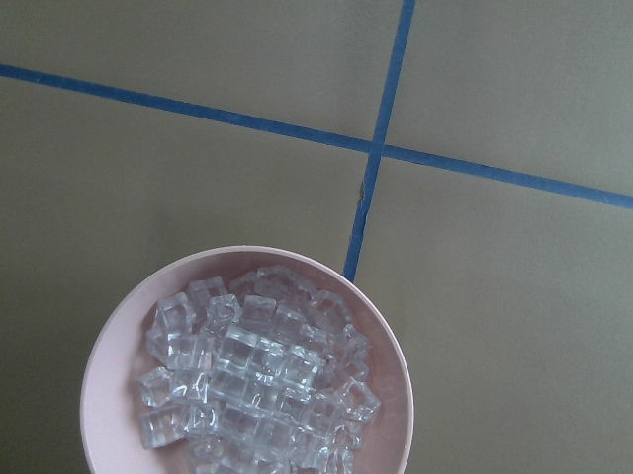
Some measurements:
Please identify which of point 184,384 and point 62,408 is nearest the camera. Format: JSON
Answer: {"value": "point 184,384"}
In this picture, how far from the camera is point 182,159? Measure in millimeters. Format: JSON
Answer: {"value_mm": 379}
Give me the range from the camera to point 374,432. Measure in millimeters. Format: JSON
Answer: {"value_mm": 317}
